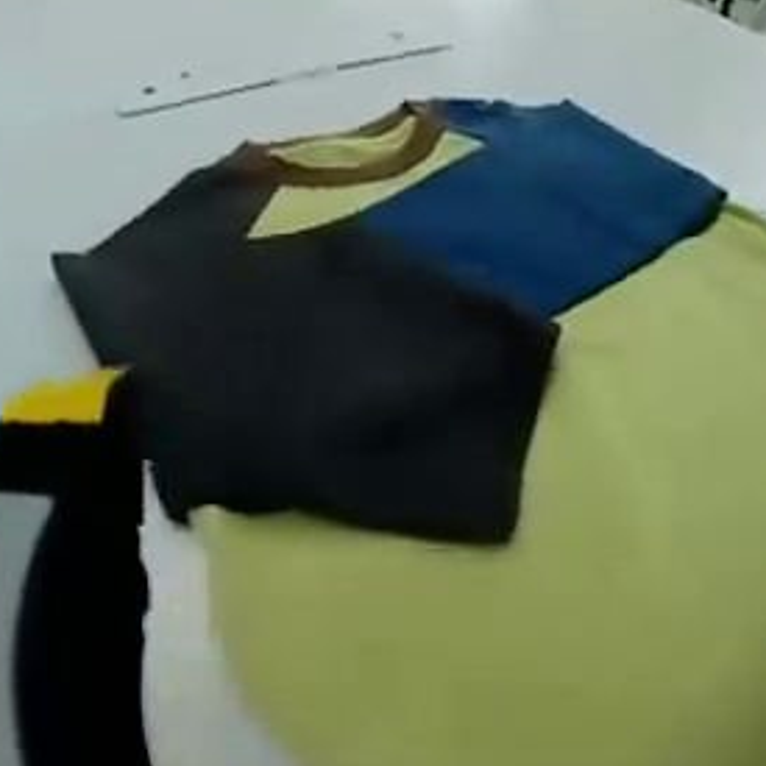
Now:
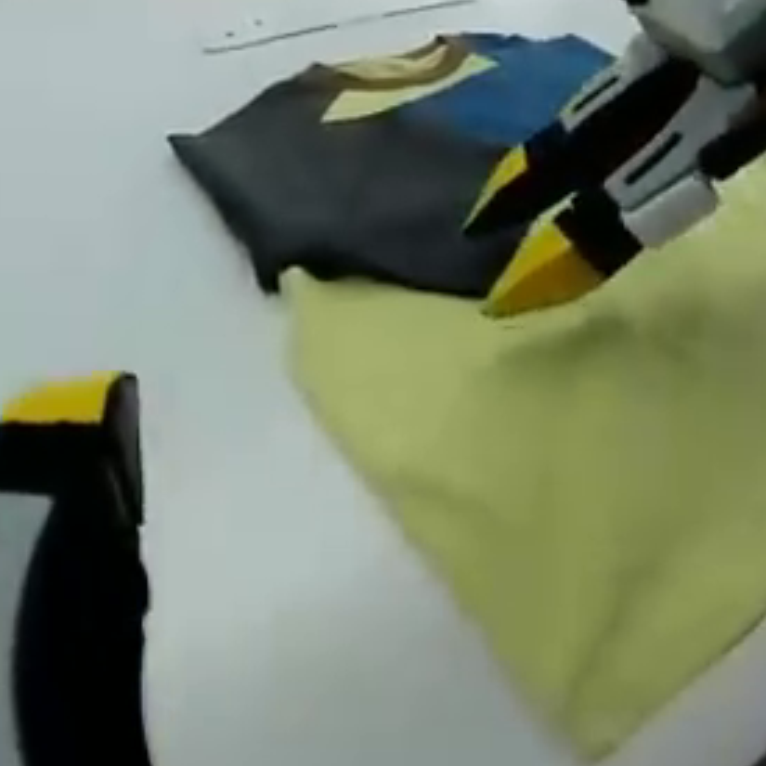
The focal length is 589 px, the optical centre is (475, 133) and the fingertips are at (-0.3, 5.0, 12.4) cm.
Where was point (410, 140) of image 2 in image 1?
[365, 274]
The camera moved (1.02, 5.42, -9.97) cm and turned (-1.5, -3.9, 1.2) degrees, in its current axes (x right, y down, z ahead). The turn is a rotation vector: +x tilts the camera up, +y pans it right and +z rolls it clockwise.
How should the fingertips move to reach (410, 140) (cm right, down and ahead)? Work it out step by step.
Same point in image 1: (365, 274)
Lens distortion: small
Without the rotation = (365, 274) rotated by (1.5, 3.9, -1.2) degrees = (409, 258)
Disparity in y = 258 - 140 = 118 px
Pixels from centre = 258 - 133 = 125 px
Depth = (focal length · move down - pixels from centre · move ahead) / disparity = (589 · 5.42 - 125 · (-9.97)) / 118 = (3192.38 - (-1246.25)) / 118 = 4438.63 / 118 = 37.6 cm
Right of the camera = (x - centre x) · depth / focal length = (410 - 475) · 37.6 / 589 = -4.1 cm
Down from the camera = (y - centre y) · depth / focal length = (140 - 133) · 37.6 / 589 = 0.4 cm
From the fingertips = (right, down, depth) - fingertips = (-4.1, 0.4, 37.6) - (-0.3, 5.0, 12.4) = (-3.8, -4.6, 25.2) cm
Would the fingertips close on that exact spot? no
